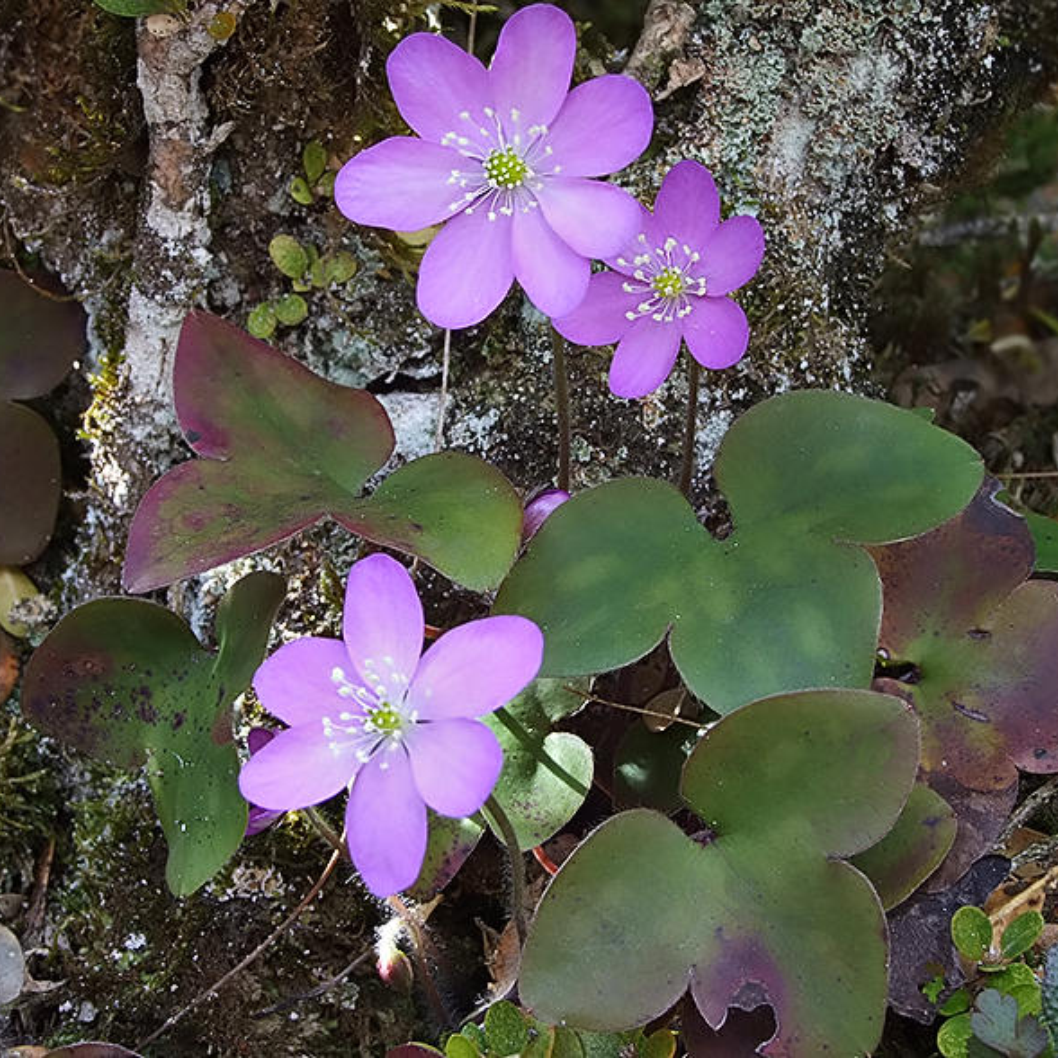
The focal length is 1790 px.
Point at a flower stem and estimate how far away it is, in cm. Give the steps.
Position in the image: (562, 412)
Edge pixels: (555, 328), (567, 492)
Apparent size = sqrt((567 - 555)^2 + (492 - 328)^2) = 164 px
Actual size ≈ 1.7 cm
Distance = focal length * actual size / apparent size = 1790 * 1.7 / 164 = 18.6 cm
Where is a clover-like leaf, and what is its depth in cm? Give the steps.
Position in the image: (762, 564)
Edge pixels: (546, 632), (977, 459)
Apparent size = sqrt((977 - 546)^2 + (632 - 459)^2) = 464 px
Actual size ≈ 4.5 cm
Distance = focal length * actual size / apparent size = 1790 * 4.5 / 464 = 17.4 cm
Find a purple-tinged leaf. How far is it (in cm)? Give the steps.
Position in the image: (1004, 668)
Edge pixels: (958, 517), (1037, 772)
Apparent size = sqrt((1037 - 958)^2 + (772 - 517)^2) = 267 px
Actual size ≈ 2.7 cm
Distance = focal length * actual size / apparent size = 1790 * 2.7 / 267 = 18.1 cm
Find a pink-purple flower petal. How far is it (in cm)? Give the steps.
Position in the image: (387, 823)
Edge pixels: (384, 751), (389, 895)
Apparent size = sqrt((389 - 384)^2 + (895 - 751)^2) = 144 px
Actual size ≈ 1.2 cm
Distance = focal length * actual size / apparent size = 1790 * 1.2 / 144 = 14.9 cm
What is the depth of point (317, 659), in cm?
16.0
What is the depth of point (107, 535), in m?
0.22
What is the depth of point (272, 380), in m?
0.18
